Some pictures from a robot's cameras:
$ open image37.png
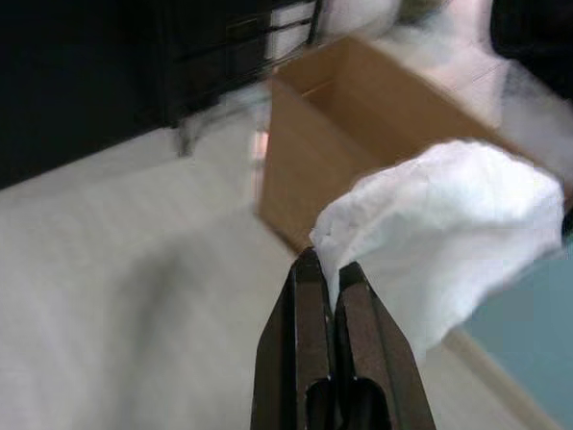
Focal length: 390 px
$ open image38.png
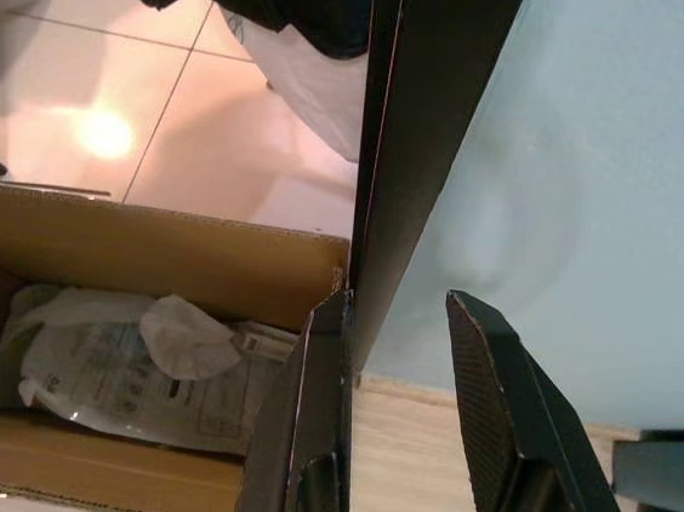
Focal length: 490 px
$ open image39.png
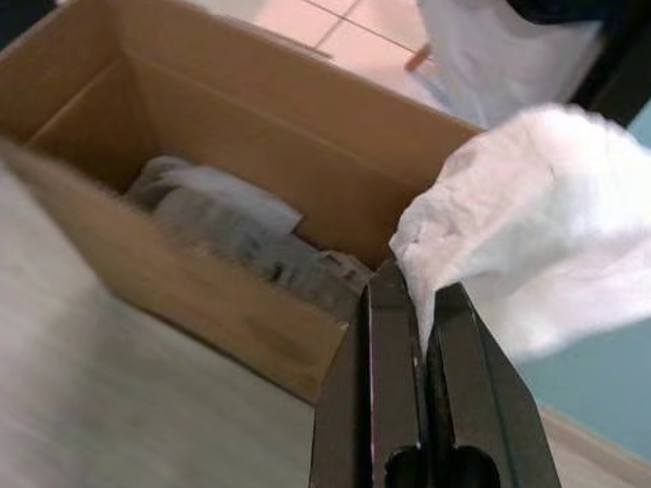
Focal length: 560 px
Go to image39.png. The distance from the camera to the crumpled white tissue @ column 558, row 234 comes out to 9.3 cm.
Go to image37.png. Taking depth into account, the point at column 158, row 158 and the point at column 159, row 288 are 32.1 cm apart.
